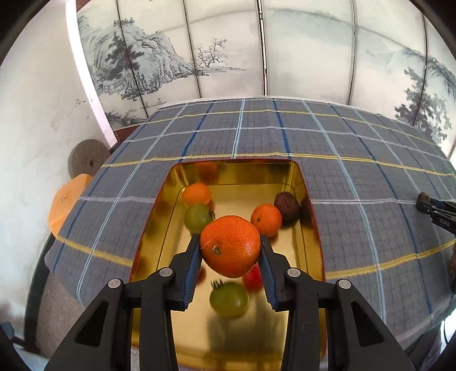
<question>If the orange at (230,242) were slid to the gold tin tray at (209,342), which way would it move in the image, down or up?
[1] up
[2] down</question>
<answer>[2]</answer>
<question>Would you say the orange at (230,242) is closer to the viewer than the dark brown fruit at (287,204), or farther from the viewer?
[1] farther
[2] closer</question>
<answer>[2]</answer>
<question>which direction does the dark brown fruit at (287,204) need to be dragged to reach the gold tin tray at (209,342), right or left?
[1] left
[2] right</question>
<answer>[1]</answer>
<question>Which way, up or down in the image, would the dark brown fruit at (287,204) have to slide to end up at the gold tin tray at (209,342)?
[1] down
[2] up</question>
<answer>[1]</answer>
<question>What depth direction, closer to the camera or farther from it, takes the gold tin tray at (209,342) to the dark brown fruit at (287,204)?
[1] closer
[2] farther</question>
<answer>[2]</answer>
